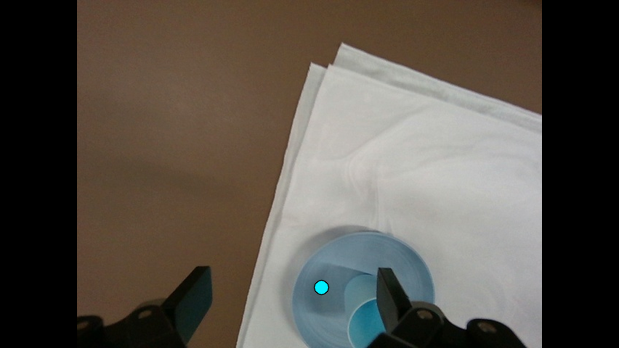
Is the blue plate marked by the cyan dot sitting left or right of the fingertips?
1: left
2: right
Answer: 2
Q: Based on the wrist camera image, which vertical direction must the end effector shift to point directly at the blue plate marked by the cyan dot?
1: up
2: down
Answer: 2
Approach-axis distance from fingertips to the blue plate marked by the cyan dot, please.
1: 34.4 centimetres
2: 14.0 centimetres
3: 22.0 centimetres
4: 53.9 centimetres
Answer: 3
